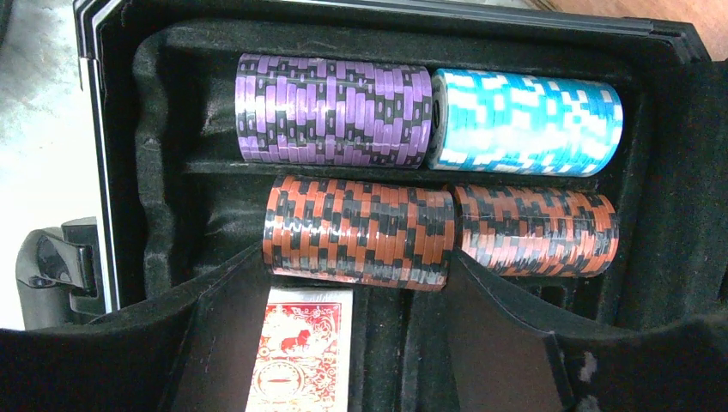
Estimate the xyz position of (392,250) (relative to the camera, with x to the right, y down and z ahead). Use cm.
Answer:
(0.8, 1.6, 13.2)

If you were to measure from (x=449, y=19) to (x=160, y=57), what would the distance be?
0.325 ft

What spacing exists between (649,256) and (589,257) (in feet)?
0.077

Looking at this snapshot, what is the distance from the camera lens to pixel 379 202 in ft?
0.445

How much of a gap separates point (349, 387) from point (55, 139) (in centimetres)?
17.7

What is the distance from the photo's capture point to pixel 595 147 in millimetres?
140

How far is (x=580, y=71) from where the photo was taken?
0.475 feet

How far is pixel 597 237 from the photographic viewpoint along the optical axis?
0.489 ft

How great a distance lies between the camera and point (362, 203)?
13.4cm

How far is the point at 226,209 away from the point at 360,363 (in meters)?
0.097

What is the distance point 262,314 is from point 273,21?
0.103m

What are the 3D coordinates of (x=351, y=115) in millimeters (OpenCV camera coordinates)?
(-7, -31, 128)

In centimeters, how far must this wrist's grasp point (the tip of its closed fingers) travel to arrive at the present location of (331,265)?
1.8

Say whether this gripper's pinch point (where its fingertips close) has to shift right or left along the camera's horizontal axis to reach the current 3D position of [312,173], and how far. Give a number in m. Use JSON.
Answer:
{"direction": "left", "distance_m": 0.018}

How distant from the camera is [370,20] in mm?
126

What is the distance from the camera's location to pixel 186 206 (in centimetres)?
14.9

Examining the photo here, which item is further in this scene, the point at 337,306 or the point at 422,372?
the point at 422,372

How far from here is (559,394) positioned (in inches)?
2.28

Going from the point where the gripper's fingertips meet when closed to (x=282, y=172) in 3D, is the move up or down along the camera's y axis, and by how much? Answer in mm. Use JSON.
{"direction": "up", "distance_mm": 32}

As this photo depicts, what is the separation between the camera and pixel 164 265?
14.0cm

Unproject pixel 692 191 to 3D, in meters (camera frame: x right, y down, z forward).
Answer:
(0.119, -0.005, 0.136)

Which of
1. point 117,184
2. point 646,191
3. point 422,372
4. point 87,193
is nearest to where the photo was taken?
point 117,184

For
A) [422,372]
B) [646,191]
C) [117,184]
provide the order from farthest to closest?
[422,372]
[646,191]
[117,184]

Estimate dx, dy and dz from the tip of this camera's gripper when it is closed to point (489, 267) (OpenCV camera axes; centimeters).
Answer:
(5.4, 0.7, 0.2)

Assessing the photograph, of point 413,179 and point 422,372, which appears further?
point 422,372

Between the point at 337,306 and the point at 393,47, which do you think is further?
the point at 337,306

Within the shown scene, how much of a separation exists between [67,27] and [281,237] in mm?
132
